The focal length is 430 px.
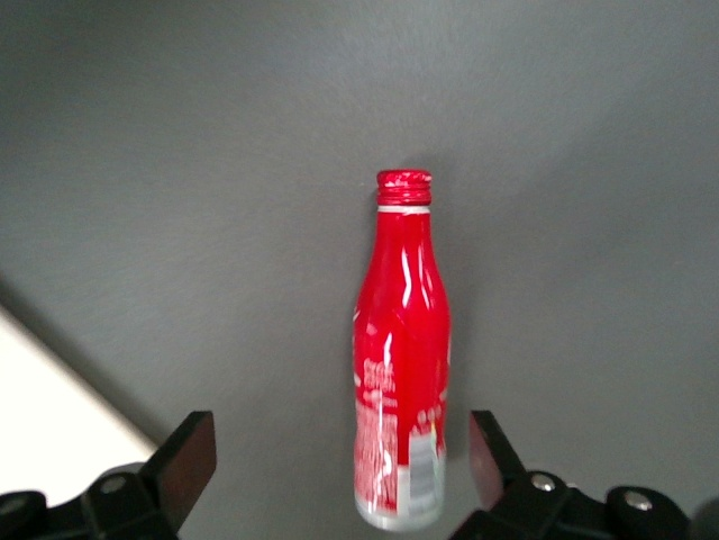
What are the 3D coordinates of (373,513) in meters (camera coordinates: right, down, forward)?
(0.004, 0.118, 0.210)

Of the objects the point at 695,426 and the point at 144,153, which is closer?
the point at 144,153

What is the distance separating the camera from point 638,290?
0.263 m

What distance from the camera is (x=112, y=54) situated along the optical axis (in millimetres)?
232

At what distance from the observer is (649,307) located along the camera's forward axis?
0.265 meters

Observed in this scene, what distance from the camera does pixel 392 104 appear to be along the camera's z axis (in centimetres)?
24.1

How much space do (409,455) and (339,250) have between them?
0.116m

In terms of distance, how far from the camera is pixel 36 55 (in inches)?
9.09

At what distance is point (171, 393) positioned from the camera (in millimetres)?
261

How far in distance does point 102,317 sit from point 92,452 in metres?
0.083

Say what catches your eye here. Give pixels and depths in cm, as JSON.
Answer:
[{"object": "bottle", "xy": [403, 360], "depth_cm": 19.5}]

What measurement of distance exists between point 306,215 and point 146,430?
0.540ft

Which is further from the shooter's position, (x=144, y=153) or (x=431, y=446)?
(x=144, y=153)

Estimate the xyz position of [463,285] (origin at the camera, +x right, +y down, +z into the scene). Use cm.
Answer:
(5.9, 0.9, 25.8)

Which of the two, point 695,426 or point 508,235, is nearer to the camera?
point 508,235

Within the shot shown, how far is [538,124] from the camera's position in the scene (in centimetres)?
24.6

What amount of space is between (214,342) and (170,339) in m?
0.026

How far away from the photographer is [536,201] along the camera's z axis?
25.3cm
